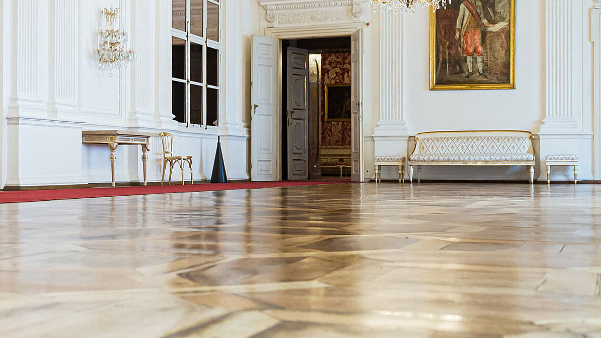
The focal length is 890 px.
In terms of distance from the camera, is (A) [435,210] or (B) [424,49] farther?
(B) [424,49]

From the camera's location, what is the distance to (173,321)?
1312mm

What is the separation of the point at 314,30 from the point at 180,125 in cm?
332

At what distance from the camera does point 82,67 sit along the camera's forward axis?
9.31 metres

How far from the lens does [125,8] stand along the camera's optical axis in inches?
404

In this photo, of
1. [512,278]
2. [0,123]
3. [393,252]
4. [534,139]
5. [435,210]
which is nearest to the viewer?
[512,278]

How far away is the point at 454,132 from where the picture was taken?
1329cm

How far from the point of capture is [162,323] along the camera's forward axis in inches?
50.7

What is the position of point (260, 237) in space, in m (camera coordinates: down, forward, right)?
(0.22, 2.93, -0.13)

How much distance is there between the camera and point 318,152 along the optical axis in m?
15.9

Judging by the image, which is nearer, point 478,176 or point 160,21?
point 160,21

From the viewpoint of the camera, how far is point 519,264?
2187 mm

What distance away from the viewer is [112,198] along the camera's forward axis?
654 centimetres

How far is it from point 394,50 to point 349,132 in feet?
17.9

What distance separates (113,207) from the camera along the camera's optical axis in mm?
4988

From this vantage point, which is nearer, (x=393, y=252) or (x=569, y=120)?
(x=393, y=252)

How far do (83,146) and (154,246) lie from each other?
7073 mm

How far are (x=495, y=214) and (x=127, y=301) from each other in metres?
3.46

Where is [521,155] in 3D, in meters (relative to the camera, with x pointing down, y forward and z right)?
(-0.21, 12.97, 3.04)

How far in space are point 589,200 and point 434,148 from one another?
6.61 m

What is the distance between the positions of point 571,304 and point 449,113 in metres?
12.1

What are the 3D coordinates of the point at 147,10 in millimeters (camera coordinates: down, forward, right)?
(-1953, 10772, -1882)

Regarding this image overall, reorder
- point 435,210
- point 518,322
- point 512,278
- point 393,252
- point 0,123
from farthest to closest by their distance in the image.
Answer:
point 0,123
point 435,210
point 393,252
point 512,278
point 518,322
